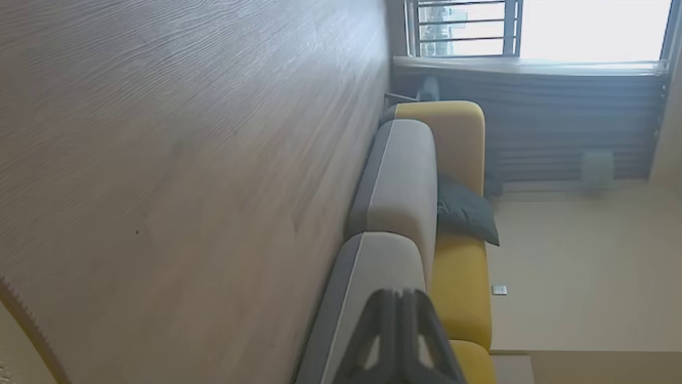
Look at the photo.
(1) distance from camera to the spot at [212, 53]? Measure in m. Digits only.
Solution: 1.11
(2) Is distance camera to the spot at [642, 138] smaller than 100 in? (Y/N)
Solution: N
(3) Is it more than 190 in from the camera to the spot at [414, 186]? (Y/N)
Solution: N
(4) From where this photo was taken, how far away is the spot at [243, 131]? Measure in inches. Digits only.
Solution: 49
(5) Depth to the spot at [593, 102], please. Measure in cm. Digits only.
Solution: 369
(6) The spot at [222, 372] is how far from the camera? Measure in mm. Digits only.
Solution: 1066
